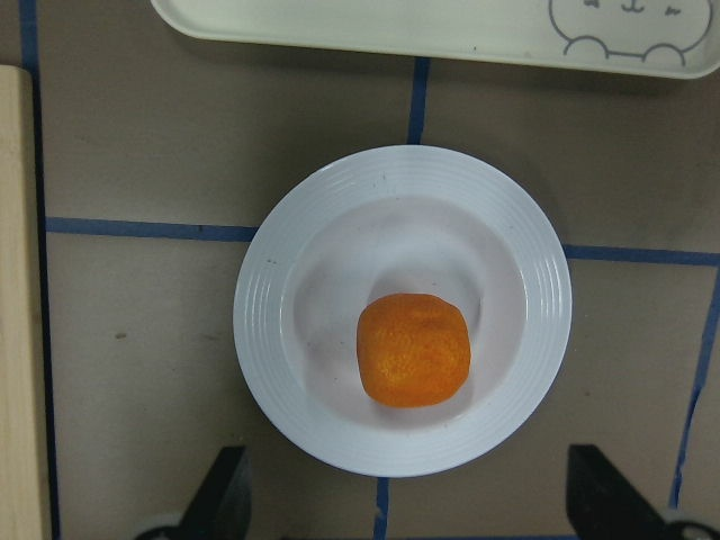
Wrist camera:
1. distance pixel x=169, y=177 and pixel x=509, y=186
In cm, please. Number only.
21.7
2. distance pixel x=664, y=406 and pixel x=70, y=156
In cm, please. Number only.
46.5
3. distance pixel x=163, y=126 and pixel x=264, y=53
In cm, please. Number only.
7.9
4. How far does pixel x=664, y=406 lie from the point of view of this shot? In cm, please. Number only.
40.9
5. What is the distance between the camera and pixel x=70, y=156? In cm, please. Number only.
32.8
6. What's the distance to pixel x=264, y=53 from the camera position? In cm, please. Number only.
32.8
